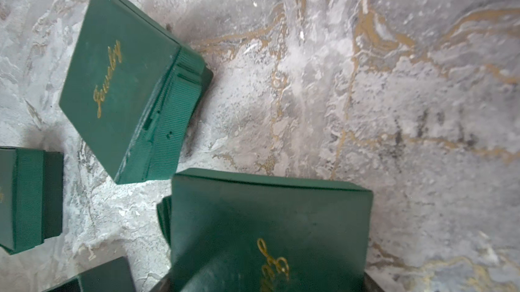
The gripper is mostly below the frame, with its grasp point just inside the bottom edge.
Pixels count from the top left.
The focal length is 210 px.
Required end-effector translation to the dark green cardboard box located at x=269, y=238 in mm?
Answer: You'd move 0 millimeters to the right, 26 millimeters up and 0 millimeters forward.
